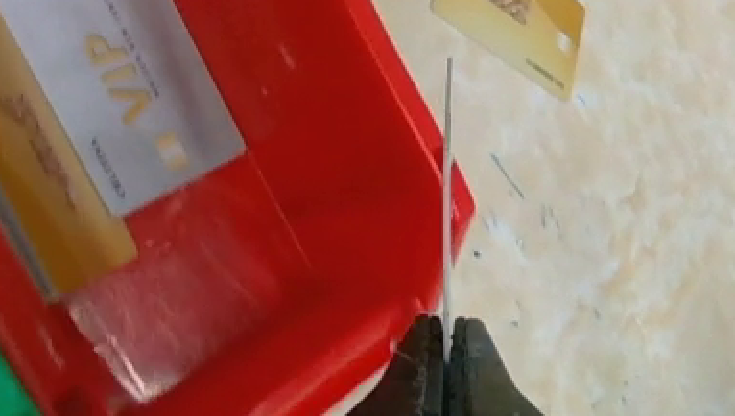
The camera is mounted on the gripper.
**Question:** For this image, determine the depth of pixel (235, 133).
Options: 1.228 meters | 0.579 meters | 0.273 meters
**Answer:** 0.273 meters

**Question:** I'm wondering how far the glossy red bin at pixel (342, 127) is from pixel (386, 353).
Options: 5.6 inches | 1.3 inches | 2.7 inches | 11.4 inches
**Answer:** 2.7 inches

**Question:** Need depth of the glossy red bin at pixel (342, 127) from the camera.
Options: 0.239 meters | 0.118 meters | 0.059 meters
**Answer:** 0.239 meters

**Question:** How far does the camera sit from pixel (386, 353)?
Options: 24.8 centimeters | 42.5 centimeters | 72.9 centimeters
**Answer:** 24.8 centimeters

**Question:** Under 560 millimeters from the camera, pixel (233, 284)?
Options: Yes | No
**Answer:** Yes

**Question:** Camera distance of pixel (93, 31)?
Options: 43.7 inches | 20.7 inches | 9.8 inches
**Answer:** 9.8 inches

